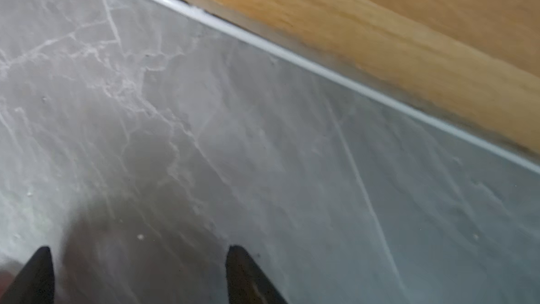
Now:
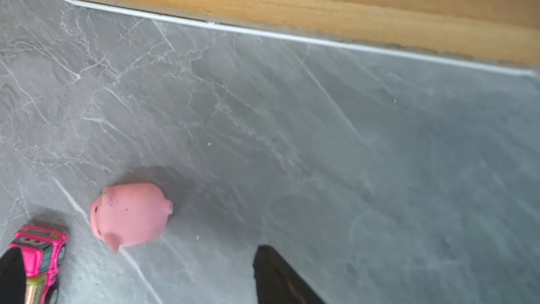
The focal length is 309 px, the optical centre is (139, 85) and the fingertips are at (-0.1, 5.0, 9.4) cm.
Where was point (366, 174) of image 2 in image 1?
out of view
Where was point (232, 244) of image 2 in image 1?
out of view
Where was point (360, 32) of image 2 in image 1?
[466, 106]
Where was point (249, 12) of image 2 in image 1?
[273, 10]
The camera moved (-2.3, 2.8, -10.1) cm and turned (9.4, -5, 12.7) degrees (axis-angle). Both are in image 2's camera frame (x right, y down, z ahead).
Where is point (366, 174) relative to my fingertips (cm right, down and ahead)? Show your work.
In image 1: out of view, so can't triangulate
Depth by eye ~ 18.0 cm
Right of the camera ~ 13.3 cm
Down from the camera ~ 4.9 cm
Offset = (right, down, depth) - fingertips = (13.3, 4.9, 18.0) - (-0.1, 5.0, 9.4) = (13.4, -0.1, 8.6) cm
Between the fingers? no
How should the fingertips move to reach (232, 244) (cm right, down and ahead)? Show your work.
In image 1: out of view, so can't triangulate
Depth by eye ~ 17.9 cm
Right of the camera ~ 5.4 cm
Down from the camera ~ 8.6 cm
Offset = (right, down, depth) - fingertips = (5.4, 8.6, 17.9) - (-0.1, 5.0, 9.4) = (5.5, 3.6, 8.5) cm
Between the fingers? no
